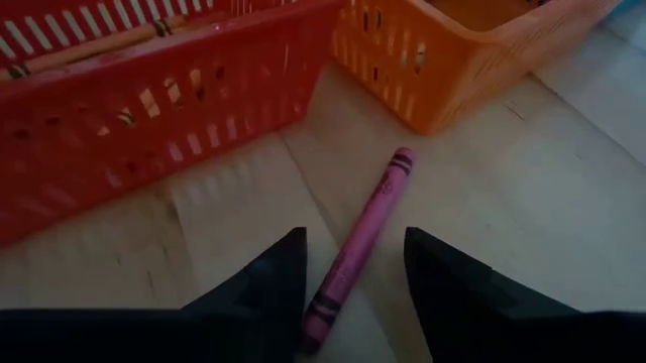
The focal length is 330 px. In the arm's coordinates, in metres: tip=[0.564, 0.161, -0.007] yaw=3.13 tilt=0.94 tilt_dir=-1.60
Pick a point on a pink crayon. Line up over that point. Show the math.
Pink crayon: pixel (358, 247)
Spot straight below the gripper: (358, 238)
Offset right in the image ≈ -0.001 m
Offset up in the image ≈ -0.005 m
Image right, in the arm's axes = (cos(yaw), sin(yaw)) = (cos(3.13), sin(3.13)) = (-1.000, 0.012)
Image up, in the arm's axes = (-sin(yaw), cos(yaw)) = (-0.012, -1.000)
Move = offset right × image right + offset up × image up = -0.001 × (-1.000, 0.012) + (-0.005) × (-0.012, -1.000) = (0.001, 0.005) m
New position = tip + move = (0.564, 0.161) + (0.001, 0.005) = (0.565, 0.166) m
Length of the move = √(0.001² + 0.005²) = 0.005 m
Lined up already (within 0.02 m)? 0.005 < 0.02, so yes
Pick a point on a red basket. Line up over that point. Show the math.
Red basket: pixel (151, 101)
Spot straight below the gripper: (358, 238)
Offset right in the image ≈ -0.062 m
Offset up in the image ≈ 0.025 m
Image right, in the arm's axes = (cos(yaw), sin(yaw)) = (cos(3.13), sin(3.13)) = (-1.000, 0.012)
Image up, in the arm's axes = (-sin(yaw), cos(yaw)) = (-0.012, -1.000)
Move = offset right × image right + offset up × image up = -0.062 × (-1.000, 0.012) + 0.025 × (-0.012, -1.000) = (0.062, -0.026) m
New position = tip + move = (0.564, 0.161) + (0.062, -0.026) = (0.626, 0.135) m
Length of the move = √(0.062² + (-0.026)²) = 0.067 m
Lined up already (within 0.02 m)? 0.067 ≥ 0.02, so no
